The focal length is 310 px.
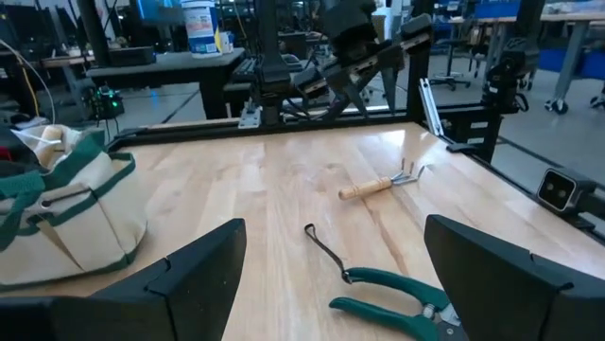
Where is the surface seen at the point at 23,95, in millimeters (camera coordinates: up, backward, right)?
(915, -3545, -3296)

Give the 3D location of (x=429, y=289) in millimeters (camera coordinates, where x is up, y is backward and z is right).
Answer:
(-102, -270, 110)

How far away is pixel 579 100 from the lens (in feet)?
11.606

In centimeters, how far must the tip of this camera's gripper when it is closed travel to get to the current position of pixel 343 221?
30.0

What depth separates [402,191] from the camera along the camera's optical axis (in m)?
0.464

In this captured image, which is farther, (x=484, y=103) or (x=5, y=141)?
(x=484, y=103)

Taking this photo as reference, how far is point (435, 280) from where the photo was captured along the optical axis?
0.304 meters

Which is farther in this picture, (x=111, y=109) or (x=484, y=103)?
(x=111, y=109)

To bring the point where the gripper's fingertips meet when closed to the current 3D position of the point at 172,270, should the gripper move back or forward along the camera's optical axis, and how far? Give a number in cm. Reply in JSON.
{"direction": "back", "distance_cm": 4.2}

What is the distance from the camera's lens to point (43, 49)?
12.316 ft

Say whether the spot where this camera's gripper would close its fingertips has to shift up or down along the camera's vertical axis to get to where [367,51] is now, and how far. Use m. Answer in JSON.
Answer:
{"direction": "up", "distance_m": 0.172}

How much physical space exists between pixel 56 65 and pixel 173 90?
1584 mm

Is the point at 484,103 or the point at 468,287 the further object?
the point at 484,103

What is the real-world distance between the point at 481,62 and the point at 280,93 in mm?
4945

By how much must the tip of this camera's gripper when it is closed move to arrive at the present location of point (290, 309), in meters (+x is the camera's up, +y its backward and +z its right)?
(-0.107, -0.174, -0.023)

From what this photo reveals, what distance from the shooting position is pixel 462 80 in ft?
13.689

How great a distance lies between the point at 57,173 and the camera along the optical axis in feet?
0.845

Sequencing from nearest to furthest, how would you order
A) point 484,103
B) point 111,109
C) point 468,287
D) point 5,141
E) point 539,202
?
1. point 468,287
2. point 5,141
3. point 539,202
4. point 484,103
5. point 111,109

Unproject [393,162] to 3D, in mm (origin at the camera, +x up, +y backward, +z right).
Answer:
(20, -561, 163)

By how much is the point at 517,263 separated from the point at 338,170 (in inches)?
18.83

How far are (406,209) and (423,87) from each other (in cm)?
41.6

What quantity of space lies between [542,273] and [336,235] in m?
0.319

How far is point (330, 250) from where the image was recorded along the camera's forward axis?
355 mm

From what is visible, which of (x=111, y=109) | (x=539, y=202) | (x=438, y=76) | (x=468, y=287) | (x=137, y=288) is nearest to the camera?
(x=137, y=288)

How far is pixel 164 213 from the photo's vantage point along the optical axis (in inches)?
17.55

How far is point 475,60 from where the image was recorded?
4.520 m

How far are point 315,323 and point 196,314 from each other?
0.224 metres
